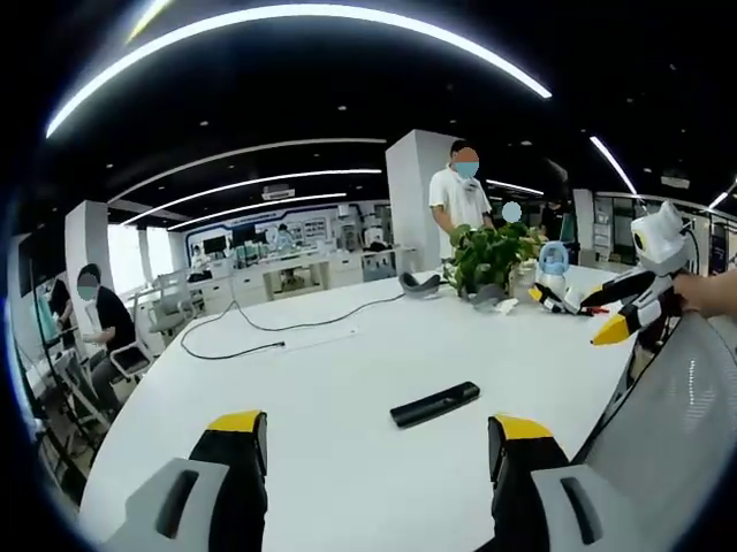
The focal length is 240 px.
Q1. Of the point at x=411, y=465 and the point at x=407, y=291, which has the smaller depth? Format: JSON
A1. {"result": "point at x=411, y=465"}

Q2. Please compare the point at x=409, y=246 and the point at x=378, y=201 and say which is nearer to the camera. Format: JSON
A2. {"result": "point at x=409, y=246"}

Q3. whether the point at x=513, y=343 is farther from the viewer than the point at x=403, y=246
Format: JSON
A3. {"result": false}

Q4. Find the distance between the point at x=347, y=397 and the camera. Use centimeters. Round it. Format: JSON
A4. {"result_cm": 40}

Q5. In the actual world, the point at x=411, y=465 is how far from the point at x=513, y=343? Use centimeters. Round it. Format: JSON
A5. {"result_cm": 38}

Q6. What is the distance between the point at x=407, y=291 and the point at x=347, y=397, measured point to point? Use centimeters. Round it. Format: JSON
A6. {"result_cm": 61}

